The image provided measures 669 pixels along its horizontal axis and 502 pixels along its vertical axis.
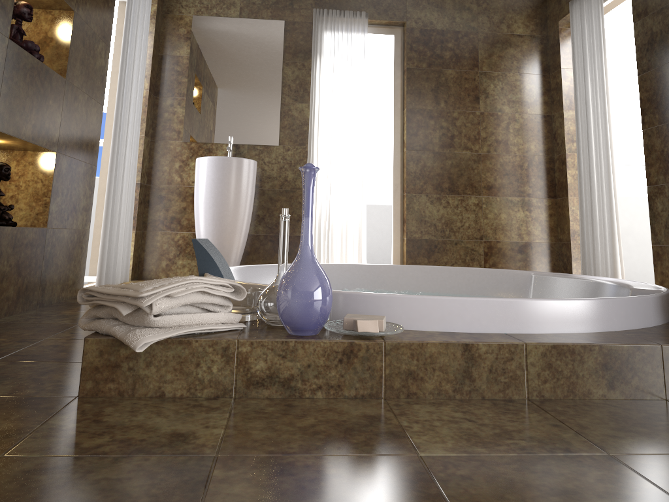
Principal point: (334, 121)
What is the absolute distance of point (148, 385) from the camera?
4.05ft

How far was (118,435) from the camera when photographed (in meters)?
1.00

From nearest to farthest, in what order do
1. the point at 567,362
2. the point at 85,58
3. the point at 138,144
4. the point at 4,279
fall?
the point at 567,362
the point at 4,279
the point at 85,58
the point at 138,144

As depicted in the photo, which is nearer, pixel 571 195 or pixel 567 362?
pixel 567 362

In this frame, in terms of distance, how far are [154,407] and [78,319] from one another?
4.25 ft

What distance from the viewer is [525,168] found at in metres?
4.73

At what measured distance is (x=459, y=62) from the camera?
16.0 ft

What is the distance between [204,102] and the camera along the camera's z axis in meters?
4.60

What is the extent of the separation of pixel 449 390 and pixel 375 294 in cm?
30

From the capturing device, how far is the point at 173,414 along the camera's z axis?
1.12 metres

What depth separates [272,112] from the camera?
4.63 meters

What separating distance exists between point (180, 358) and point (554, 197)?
4081mm

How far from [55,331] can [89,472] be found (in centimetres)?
132

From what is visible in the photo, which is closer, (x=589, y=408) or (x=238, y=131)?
(x=589, y=408)

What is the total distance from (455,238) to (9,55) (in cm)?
348

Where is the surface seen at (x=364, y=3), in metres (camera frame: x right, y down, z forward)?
(0.26, -1.02, 4.90)

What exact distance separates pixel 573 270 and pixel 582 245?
366 millimetres

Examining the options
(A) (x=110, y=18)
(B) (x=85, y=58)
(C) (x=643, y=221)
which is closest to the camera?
(B) (x=85, y=58)

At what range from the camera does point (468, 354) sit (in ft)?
4.28

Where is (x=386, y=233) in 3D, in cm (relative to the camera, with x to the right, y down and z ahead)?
(65, 141, 708)

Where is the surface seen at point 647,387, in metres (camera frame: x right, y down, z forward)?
(0.73, 0.63, 1.32)

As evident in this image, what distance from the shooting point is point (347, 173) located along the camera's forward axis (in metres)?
4.55

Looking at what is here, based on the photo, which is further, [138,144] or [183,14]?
[183,14]
